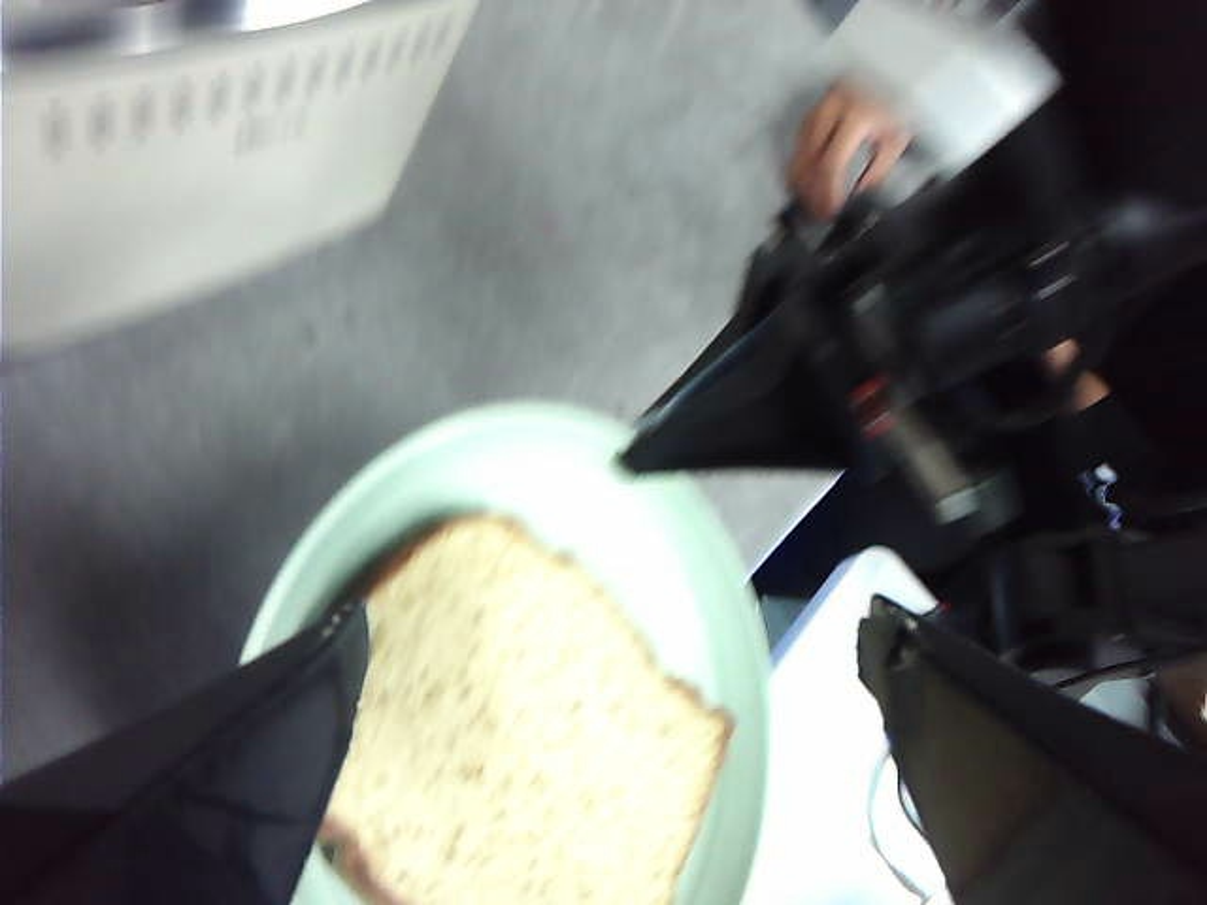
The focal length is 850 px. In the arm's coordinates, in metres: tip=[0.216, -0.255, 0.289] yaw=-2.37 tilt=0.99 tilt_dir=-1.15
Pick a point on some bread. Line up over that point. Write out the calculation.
Bread: pixel (530, 762)
Where the gripper would land: (499, 703)
Offset right in the picture ≈ 0.009 m
Offset up in the picture ≈ -0.010 m
Picture right, in the arm's axes = (cos(yaw), sin(yaw)) = (cos(-2.37), sin(-2.37)) = (-0.717, -0.697)
Picture up, in the arm's axes = (-sin(yaw), cos(yaw)) = (0.697, -0.717)
Move = offset right · picture right + offset up · picture up = 0.009 · (-0.717, -0.697) + (-0.010) · (0.697, -0.717) = (-0.013, 0.001) m
Target = tip + move = (0.216, -0.255) + (-0.013, 0.001) = (0.203, -0.254) m
Length of the move = √((-0.013)² + 0.001²) = 0.013 m
Lined up before moving (within 0.02 m)? 0.013 < 0.02, so yes
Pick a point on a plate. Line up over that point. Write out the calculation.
Plate: pixel (534, 462)
Where the gripper would land: (499, 703)
Offset right in the picture ≈ 0.017 m
Offset up in the picture ≈ 0.076 m
Picture right, in the arm's axes = (cos(yaw), sin(yaw)) = (cos(-2.37), sin(-2.37)) = (-0.717, -0.697)
Picture up, in the arm's axes = (-sin(yaw), cos(yaw)) = (0.697, -0.717)
Move = offset right · picture right + offset up · picture up = 0.017 · (-0.717, -0.697) + 0.076 · (0.697, -0.717) = (0.041, -0.066) m
Target = tip + move = (0.216, -0.255) + (0.041, -0.066) = (0.257, -0.321) m
Length of the move = √(0.041² + (-0.066)²) = 0.078 m
Lined up before moving (within 0.02 m)? 0.078 ≥ 0.02, so no
